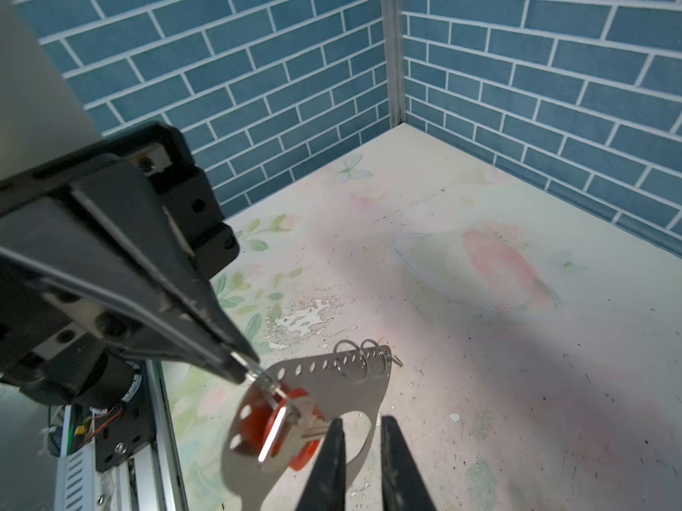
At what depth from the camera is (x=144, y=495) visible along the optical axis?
1.148 ft

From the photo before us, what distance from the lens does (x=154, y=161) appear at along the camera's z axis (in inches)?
4.78

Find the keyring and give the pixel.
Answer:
[339,365]

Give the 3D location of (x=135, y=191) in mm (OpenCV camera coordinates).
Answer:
(-64, -18, 96)

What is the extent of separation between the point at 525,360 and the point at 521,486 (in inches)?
5.18

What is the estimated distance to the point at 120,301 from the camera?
0.08 meters

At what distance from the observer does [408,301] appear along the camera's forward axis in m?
0.44

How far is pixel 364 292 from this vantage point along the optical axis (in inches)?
18.32

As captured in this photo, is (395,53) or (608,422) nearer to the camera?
(608,422)

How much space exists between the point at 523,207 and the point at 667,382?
303 mm

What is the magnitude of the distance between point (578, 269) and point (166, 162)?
20.40 inches

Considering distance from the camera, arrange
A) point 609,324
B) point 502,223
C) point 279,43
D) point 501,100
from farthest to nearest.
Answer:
1. point 279,43
2. point 501,100
3. point 502,223
4. point 609,324

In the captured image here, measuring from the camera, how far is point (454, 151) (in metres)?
0.66

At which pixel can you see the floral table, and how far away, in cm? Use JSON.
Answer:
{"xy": [518, 354], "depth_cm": 35.6}

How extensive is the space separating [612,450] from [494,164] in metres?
0.52

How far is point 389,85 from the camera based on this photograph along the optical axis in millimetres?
767

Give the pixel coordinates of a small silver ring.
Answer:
(264,381)

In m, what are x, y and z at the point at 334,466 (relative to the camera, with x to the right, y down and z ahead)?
(-0.001, 0.049, 0.070)

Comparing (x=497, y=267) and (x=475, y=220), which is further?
(x=475, y=220)

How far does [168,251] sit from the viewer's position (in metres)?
0.09
